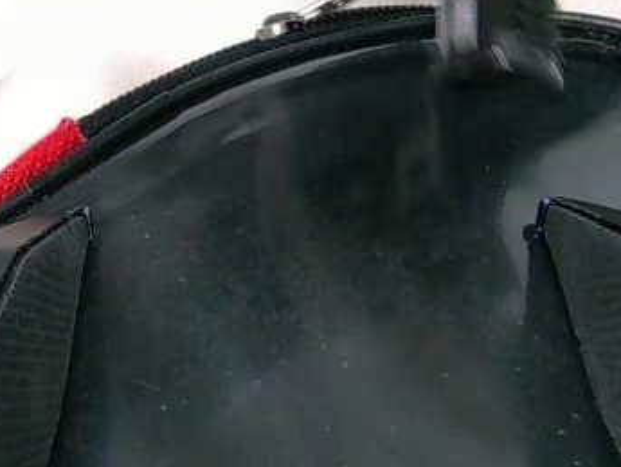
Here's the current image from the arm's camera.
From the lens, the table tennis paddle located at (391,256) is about 11 cm away.
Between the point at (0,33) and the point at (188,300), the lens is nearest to the point at (188,300).
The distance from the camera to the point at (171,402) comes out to 9 cm.
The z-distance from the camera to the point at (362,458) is 9 cm.
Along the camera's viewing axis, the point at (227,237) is 11 cm out.
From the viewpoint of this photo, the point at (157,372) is 10 cm away.
